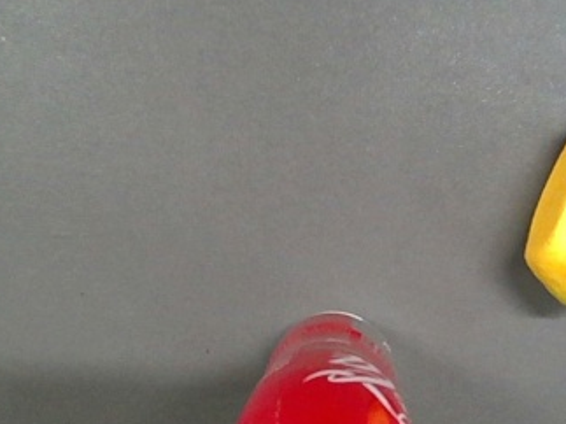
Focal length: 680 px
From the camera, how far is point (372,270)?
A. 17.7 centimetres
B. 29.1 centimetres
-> B. 29.1 centimetres
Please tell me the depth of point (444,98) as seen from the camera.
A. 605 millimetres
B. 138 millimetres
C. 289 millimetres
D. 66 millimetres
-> C. 289 millimetres
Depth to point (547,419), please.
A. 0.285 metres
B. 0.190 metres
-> A. 0.285 metres
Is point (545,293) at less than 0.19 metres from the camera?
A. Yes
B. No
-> B. No
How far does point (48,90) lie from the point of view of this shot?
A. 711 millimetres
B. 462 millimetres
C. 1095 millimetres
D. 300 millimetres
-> D. 300 millimetres
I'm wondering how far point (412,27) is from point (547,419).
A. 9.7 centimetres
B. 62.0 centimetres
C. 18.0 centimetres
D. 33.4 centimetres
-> C. 18.0 centimetres
